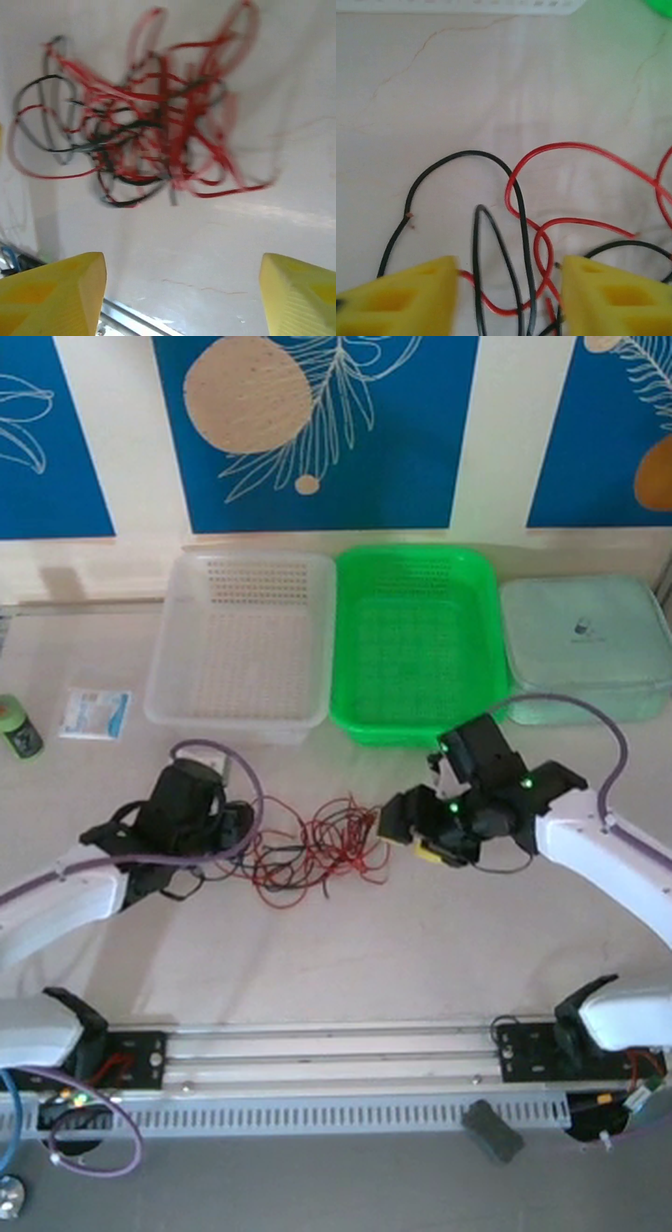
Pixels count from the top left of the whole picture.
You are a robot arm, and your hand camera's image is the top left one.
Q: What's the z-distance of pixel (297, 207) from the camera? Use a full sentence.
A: Pixel (297, 207) appears at a camera distance of 17.6 centimeters.
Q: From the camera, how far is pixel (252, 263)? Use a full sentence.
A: The picture puts pixel (252, 263) at a depth of 21.1 centimeters.
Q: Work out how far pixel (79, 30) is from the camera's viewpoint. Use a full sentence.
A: The camera is separated from pixel (79, 30) by 25.8 centimeters.
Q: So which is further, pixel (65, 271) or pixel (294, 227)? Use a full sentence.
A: Between pixel (294, 227) and pixel (65, 271), the one that lies farther from the camera is pixel (294, 227).
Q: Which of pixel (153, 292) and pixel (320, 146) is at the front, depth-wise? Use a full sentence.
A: Out of pixel (153, 292) and pixel (320, 146), closest to the camera is pixel (320, 146).
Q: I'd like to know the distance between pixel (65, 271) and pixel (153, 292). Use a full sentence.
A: Between pixel (65, 271) and pixel (153, 292), the distance is 25.1 centimeters.
